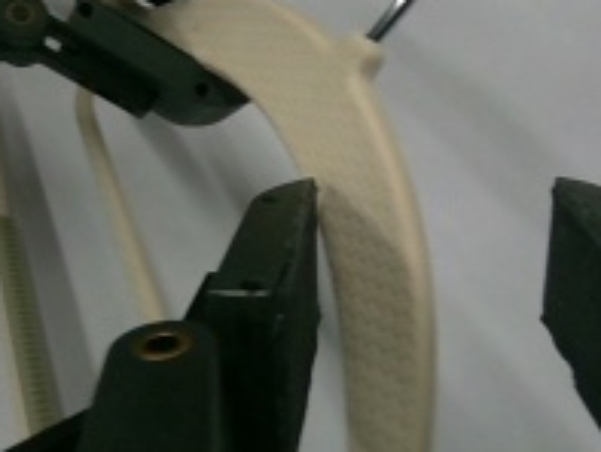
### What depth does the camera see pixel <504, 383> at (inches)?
5.9 inches

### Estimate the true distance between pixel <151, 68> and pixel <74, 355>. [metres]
0.086 metres

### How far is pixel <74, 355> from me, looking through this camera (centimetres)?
18.7 centimetres

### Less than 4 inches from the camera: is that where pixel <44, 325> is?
no

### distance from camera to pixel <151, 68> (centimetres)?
14.0 centimetres

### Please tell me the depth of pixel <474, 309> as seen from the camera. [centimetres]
16.0 centimetres

